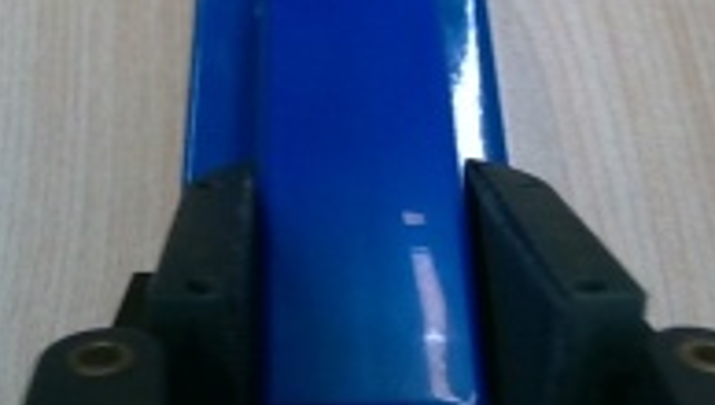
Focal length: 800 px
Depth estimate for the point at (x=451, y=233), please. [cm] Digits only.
9.0

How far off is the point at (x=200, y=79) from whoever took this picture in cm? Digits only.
11.9

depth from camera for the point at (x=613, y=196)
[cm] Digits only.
14.2

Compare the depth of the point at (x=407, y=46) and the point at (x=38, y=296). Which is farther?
point at (x=38, y=296)

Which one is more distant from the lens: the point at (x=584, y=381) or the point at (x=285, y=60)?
point at (x=285, y=60)

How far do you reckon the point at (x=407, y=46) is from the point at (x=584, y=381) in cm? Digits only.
4.6

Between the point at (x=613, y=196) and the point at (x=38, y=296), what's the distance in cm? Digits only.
10.0

